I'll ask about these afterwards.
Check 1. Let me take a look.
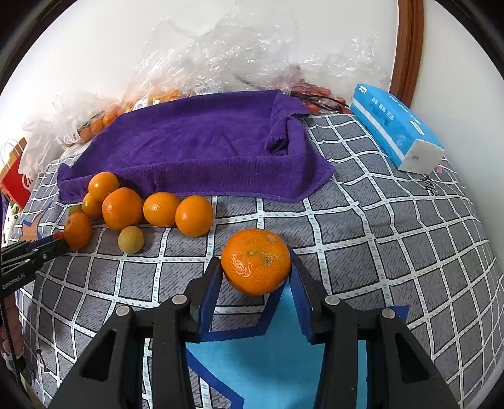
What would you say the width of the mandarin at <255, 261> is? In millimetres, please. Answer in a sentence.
It measures about 38 mm.

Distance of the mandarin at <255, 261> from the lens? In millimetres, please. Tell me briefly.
About 98 mm from the camera.

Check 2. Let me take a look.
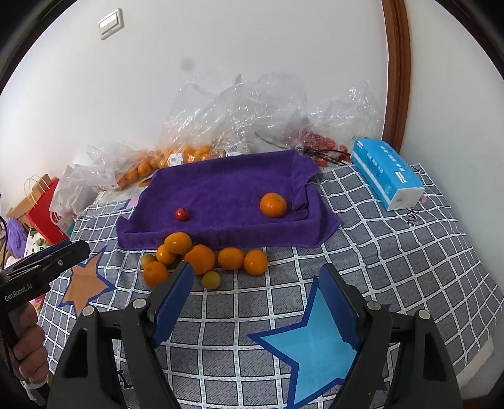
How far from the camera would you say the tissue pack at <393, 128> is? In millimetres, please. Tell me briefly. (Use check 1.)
184 mm, roughly.

